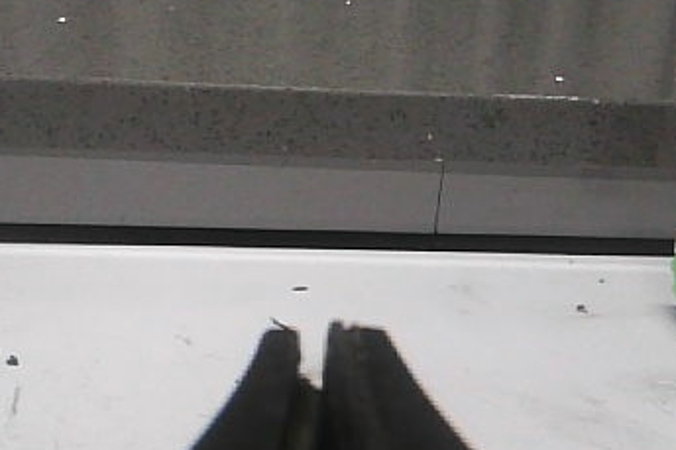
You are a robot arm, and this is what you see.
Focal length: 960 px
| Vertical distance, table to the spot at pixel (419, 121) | 78 millimetres. |
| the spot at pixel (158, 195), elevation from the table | 27 millimetres. |
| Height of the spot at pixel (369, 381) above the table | 195 millimetres. |
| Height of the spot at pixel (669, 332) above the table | 0 millimetres. |
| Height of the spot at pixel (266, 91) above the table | 91 millimetres. |
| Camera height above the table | 256 millimetres. |
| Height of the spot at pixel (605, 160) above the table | 60 millimetres. |
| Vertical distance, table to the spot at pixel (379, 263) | 0 millimetres. |
